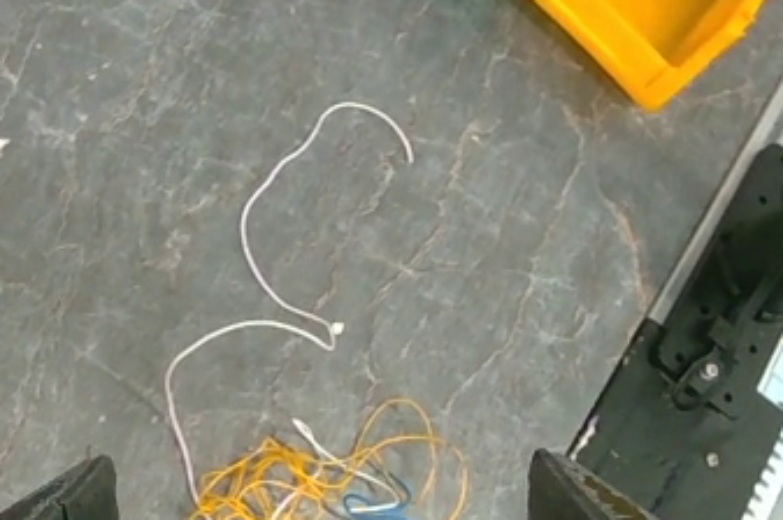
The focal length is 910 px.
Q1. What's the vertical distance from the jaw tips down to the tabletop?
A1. 32.0cm

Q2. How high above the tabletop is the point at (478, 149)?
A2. 0.0cm

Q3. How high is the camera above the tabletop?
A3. 46.4cm

